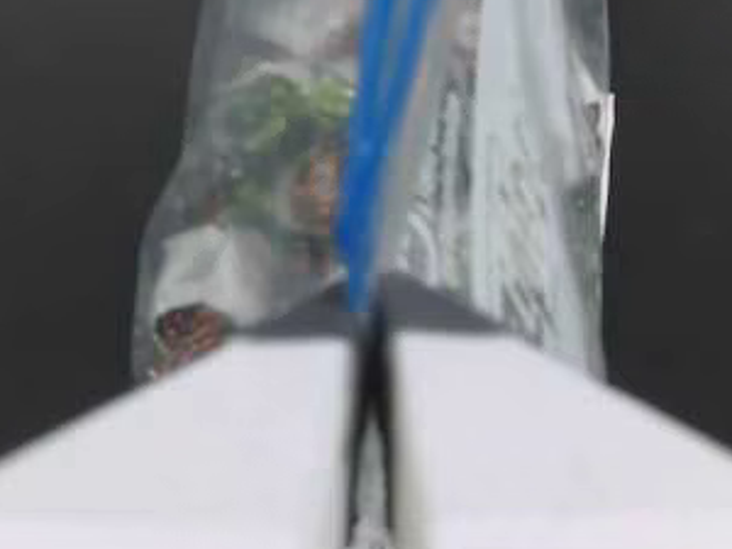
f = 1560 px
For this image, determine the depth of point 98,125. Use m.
0.332 m.

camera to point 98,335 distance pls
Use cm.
30.0 cm.

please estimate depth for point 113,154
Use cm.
32.7 cm.

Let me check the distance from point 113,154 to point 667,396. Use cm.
12.4 cm.

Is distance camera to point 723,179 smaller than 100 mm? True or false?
False.

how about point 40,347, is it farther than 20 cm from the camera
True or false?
True.

